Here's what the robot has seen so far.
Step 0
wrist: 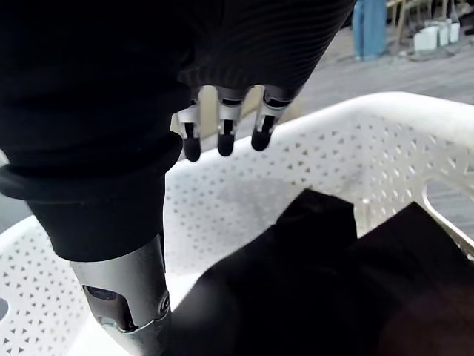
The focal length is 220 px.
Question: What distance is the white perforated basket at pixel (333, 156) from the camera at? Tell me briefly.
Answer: Roughly 20.0 centimetres.

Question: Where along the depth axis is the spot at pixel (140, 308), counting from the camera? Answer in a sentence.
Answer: That's 7.5 centimetres.

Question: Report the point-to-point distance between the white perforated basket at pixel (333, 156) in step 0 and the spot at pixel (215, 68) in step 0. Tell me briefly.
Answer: Around 16.2 centimetres.

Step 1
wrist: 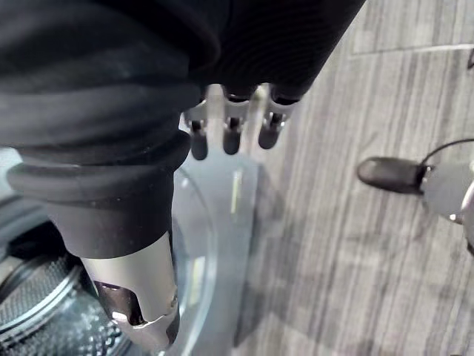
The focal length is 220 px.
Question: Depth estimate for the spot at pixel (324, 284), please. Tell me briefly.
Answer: Roughly 55.1 centimetres from the viewpoint.

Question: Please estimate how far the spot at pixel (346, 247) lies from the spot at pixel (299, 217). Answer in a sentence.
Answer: They're about 12.5 centimetres apart.

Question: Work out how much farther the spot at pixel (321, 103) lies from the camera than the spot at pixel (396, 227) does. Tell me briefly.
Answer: Estimated 8.8 centimetres.

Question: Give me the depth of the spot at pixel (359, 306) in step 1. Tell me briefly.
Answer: Looks like 51.2 centimetres.

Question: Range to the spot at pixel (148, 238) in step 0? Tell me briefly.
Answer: About 6.7 centimetres from the camera.

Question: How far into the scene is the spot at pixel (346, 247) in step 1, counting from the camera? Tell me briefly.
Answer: 53.1 centimetres from the camera.

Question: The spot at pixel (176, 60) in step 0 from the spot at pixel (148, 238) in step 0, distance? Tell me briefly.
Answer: approx 4.8 centimetres

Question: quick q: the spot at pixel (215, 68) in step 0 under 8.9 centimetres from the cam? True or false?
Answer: true

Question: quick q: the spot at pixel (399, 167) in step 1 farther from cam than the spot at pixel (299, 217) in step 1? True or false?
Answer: false

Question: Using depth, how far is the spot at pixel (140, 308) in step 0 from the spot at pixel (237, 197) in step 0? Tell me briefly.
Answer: Close to 16.1 centimetres.

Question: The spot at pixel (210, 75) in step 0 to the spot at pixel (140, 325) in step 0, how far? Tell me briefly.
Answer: roughly 8.7 centimetres

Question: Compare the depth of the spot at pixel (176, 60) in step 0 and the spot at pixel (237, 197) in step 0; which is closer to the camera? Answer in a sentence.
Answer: The spot at pixel (176, 60) in step 0 is nearer the lens.

